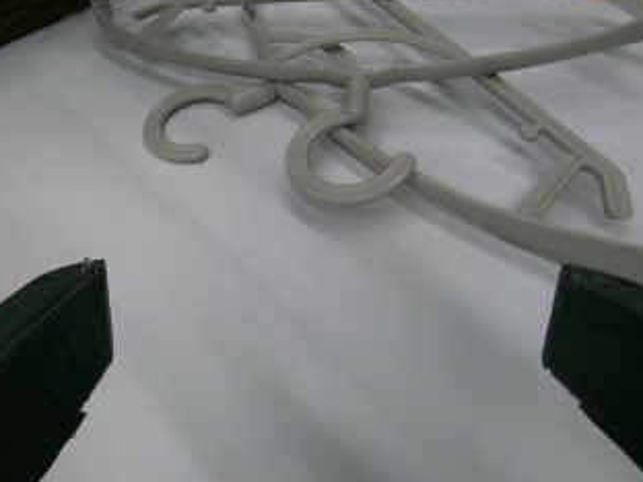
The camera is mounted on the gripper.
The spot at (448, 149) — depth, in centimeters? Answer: 25.5 cm
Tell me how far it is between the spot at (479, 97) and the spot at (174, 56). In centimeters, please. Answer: 19.7 cm
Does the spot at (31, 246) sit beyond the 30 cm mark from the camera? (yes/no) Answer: no
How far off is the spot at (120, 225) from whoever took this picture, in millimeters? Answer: 224 mm
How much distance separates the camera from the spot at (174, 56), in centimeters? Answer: 28.9 cm
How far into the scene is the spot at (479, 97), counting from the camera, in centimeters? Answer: 28.1 cm
